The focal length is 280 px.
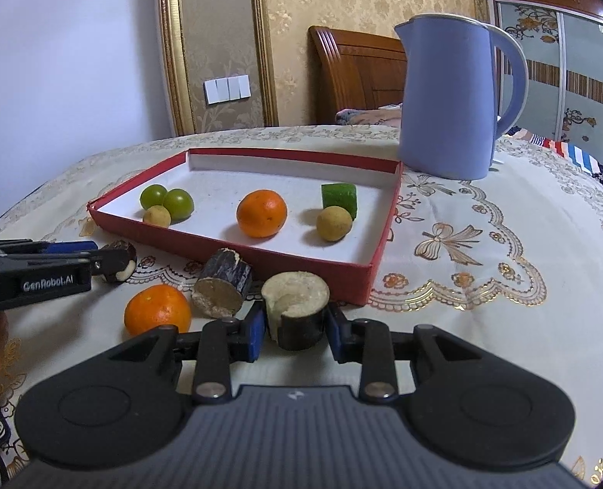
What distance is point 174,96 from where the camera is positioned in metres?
0.811

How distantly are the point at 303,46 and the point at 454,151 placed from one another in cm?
103.9

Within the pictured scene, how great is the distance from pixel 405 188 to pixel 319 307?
241mm

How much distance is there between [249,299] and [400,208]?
0.180 m

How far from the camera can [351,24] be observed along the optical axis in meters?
1.104

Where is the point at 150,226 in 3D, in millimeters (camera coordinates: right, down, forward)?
(-128, -15, 219)

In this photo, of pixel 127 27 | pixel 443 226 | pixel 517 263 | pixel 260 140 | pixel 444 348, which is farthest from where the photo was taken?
pixel 127 27

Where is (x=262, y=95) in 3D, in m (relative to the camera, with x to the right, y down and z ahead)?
(-0.149, -0.582, 1.012)

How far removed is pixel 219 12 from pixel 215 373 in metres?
1.135

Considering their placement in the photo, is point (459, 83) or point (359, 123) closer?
point (459, 83)

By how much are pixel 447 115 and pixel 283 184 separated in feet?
0.771

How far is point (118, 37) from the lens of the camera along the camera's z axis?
65.0 cm

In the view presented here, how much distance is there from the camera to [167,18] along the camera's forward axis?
2.130 feet

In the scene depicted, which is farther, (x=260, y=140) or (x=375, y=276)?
(x=260, y=140)

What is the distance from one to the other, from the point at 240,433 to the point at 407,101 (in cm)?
42.9

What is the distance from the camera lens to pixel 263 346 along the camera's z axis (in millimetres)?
160

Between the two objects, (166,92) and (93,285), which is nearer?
(93,285)

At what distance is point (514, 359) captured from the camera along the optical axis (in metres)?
0.126

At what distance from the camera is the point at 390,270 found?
20.7cm

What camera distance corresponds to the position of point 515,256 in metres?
0.202

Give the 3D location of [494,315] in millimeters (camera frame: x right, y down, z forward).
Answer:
(129, 48, 156)

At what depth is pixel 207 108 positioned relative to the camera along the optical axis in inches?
35.88

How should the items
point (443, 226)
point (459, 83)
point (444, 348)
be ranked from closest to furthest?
point (444, 348)
point (443, 226)
point (459, 83)
